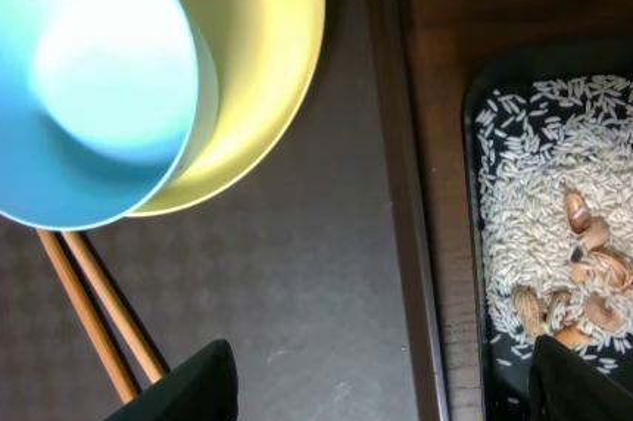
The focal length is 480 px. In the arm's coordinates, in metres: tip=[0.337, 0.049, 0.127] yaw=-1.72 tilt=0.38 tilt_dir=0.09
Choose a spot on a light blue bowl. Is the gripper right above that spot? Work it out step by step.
Light blue bowl: pixel (59, 75)
Where the gripper would land: (401, 263)
Gap right in the picture ≈ -0.170 m
Gap up in the picture ≈ 0.090 m
Picture right, in the arm's axes = (cos(yaw), sin(yaw)) = (cos(-1.72), sin(-1.72)) = (-0.149, -0.989)
Picture up, in the arm's axes = (-sin(yaw), cos(yaw)) = (0.989, -0.149)
Move = gap right × picture right + gap up × picture up = -0.170 × (-0.149, -0.989) + 0.090 × (0.989, -0.149) = (0.114, 0.155) m
Goal = tip + move = (0.337, 0.049) + (0.114, 0.155) = (0.451, 0.204) m
Length of the move = √(0.114² + 0.155²) = 0.192 m
Lined up (within 0.02 m)? 0.192 ≥ 0.02, so no
